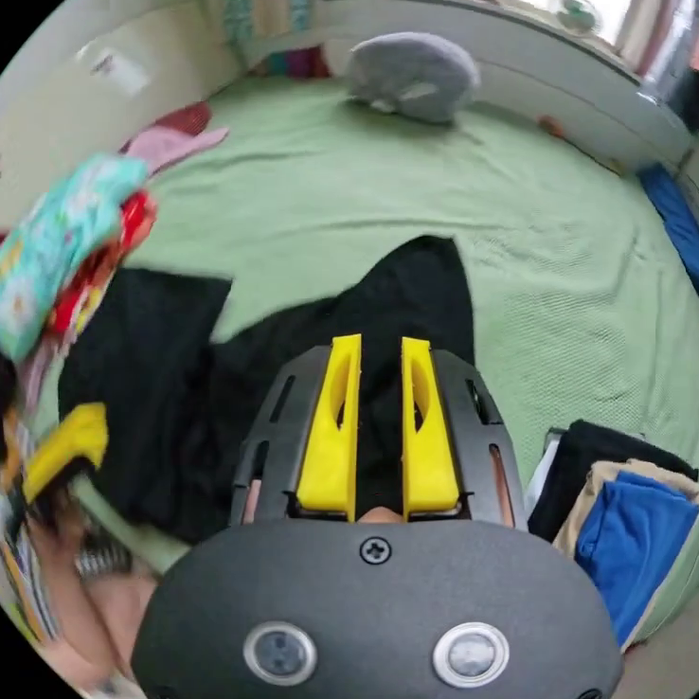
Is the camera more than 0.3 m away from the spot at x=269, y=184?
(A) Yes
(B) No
(A) Yes
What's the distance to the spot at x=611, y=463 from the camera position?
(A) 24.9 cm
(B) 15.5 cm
(B) 15.5 cm
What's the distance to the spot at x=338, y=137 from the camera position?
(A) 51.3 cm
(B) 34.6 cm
(A) 51.3 cm
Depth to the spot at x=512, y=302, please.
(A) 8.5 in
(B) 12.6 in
(B) 12.6 in
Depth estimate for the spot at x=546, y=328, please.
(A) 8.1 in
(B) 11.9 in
(B) 11.9 in
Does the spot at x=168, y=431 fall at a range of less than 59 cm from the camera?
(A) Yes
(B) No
(A) Yes
